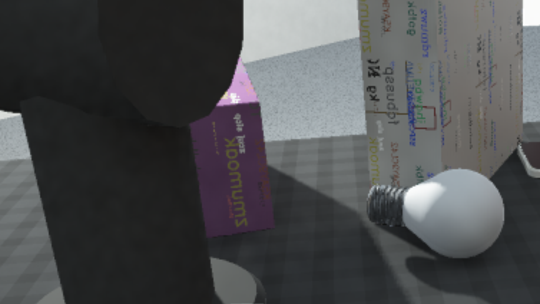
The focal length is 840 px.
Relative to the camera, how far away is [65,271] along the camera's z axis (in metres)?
0.40

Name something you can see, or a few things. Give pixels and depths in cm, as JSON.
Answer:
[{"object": "bulb", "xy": [443, 211], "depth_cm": 48.5}]

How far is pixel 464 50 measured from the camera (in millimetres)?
560

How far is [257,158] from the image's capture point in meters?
0.57

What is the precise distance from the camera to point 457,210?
482 mm

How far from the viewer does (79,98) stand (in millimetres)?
352

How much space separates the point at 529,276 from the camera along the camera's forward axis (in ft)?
1.56

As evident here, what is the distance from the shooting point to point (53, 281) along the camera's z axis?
0.55 m

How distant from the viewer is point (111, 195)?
37.4cm
